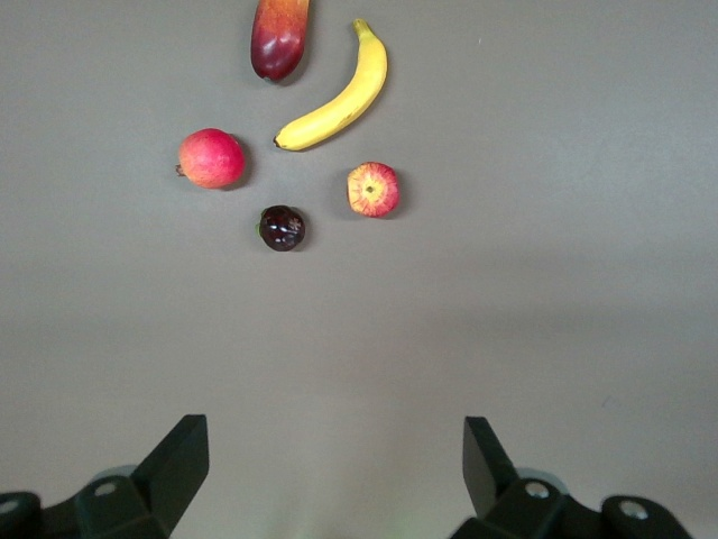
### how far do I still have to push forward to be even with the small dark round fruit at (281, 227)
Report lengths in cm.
I'd say 40.3 cm.

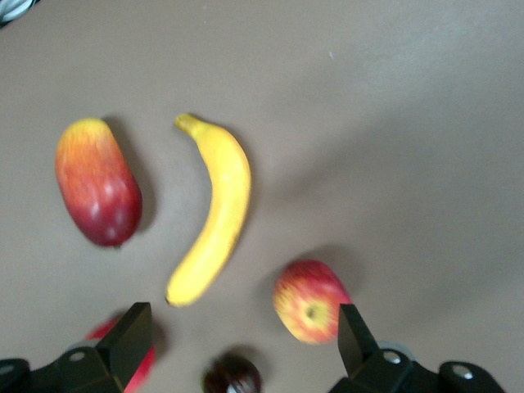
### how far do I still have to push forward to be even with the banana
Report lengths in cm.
I'd say 13.4 cm.

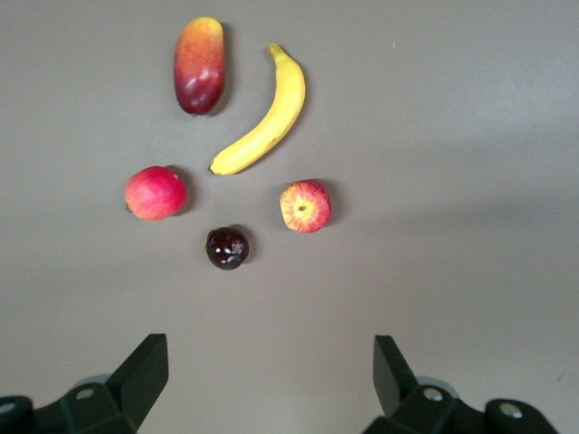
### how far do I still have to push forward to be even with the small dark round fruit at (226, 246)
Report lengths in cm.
I'd say 32.0 cm.

